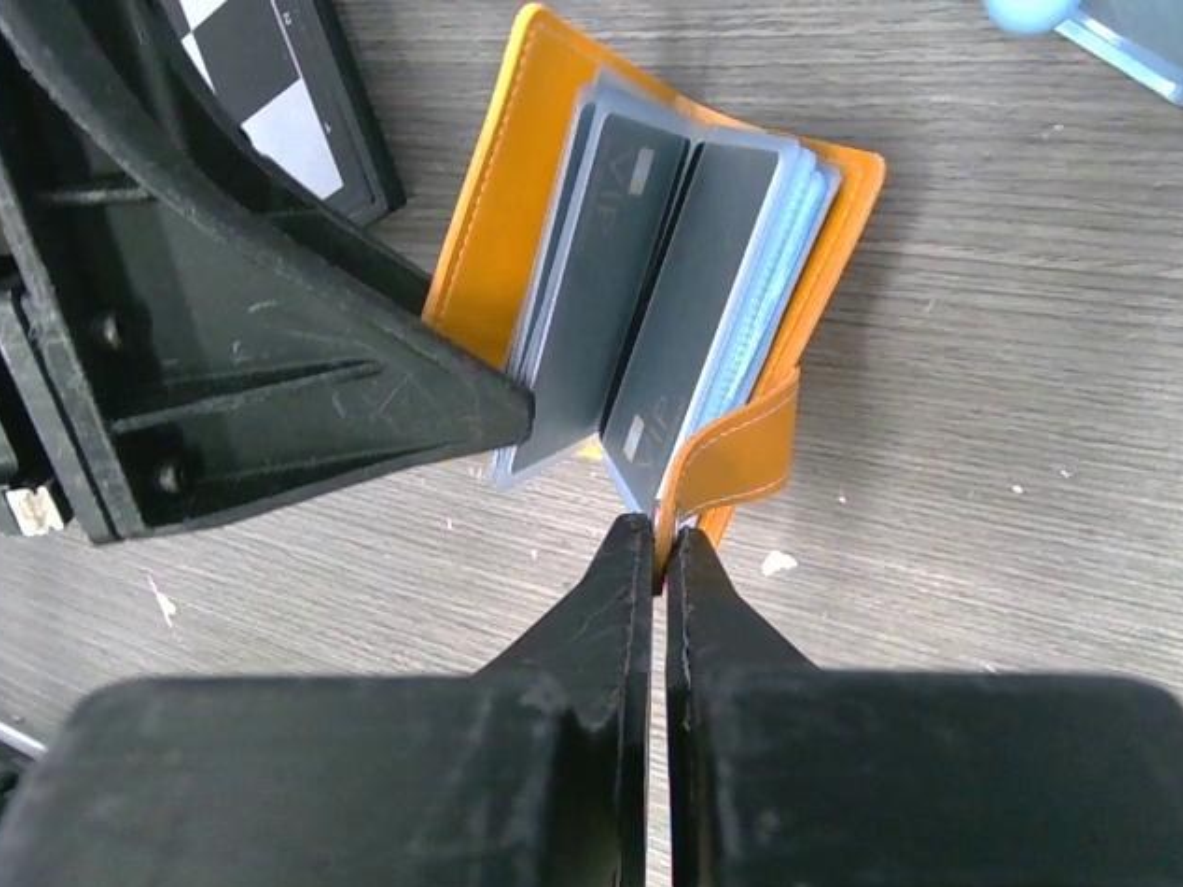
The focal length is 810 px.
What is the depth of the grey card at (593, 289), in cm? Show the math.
Real size ≈ 8.6 cm
Edge pixels: (546, 463), (646, 101)
Size in the image = √((646 - 546)² + (463 - 101)²) = 376 px
Depth = focal length · real size / size in the image = 810 · 8.6 / 376 = 18.5 cm
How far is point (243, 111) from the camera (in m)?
0.257
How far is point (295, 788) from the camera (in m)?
0.031
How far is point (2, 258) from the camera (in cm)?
13.8
